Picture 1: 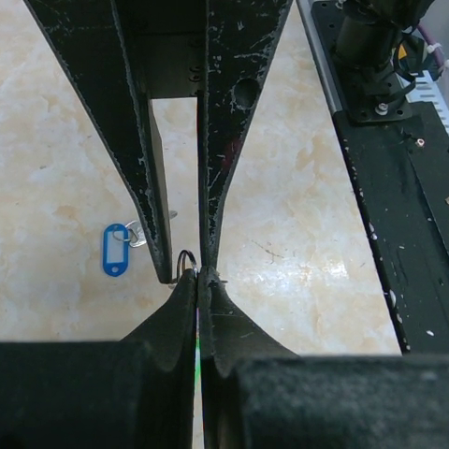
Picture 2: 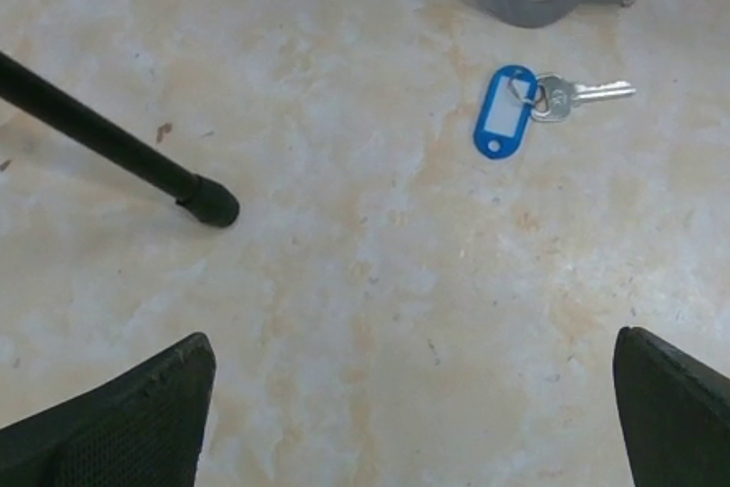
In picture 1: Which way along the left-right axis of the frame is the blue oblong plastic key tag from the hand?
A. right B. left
B. left
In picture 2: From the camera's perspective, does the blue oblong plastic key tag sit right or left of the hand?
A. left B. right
B. right
